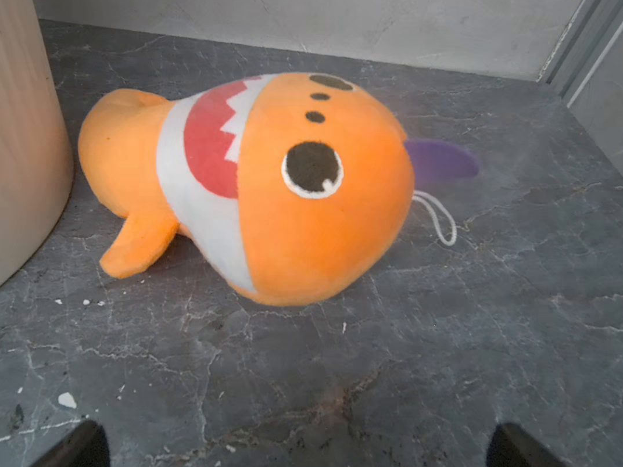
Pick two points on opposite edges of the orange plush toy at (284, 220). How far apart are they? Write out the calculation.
Actual span ≈ 9.9 cm
Edge pixels: (270, 75), (292, 304)
Span in pixels = √((292 − 270)² + (304 − 75)²) = 230 px
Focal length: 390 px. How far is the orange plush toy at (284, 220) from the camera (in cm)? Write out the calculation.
Depth = focal length × actual span / span in pixels = 390 × 9.9 / 230 = 16.8 cm
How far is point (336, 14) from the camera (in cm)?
42.0
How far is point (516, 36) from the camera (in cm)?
44.0
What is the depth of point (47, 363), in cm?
18.2
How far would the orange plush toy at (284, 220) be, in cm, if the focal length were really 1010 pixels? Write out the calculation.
Depth = focal length × actual span / span in pixels = 1010 × 9.9 / 230 = 43.5 cm
